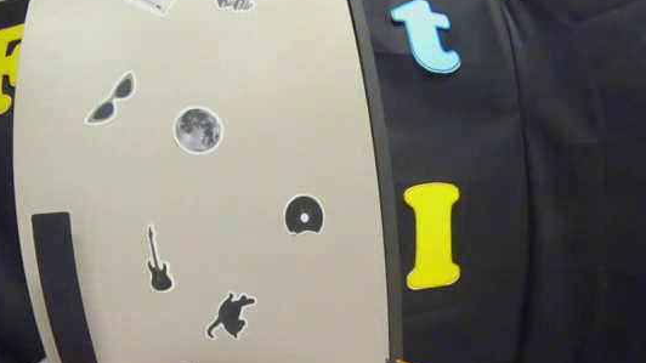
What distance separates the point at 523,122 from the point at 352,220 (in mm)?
849

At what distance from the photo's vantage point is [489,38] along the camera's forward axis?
0.98m

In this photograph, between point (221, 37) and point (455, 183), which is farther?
point (455, 183)

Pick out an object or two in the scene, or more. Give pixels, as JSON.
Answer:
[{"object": "shared cabinet door", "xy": [228, 234]}]

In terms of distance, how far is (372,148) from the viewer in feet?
1.27

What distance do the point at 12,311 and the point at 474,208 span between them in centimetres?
118.7

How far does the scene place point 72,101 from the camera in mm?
240

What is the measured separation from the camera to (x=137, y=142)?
0.27 m

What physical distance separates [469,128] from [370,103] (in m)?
0.65

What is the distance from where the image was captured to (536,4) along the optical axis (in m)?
0.87

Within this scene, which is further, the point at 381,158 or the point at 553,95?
the point at 553,95

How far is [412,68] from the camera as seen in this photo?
911mm

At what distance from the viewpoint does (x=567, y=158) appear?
84.8cm

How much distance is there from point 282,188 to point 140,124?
134mm

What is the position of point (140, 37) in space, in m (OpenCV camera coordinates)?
(-0.146, -0.137, 0.272)

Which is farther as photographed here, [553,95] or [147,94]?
[553,95]

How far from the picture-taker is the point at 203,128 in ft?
0.98

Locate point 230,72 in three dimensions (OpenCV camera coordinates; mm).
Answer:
(-78, -107, 314)
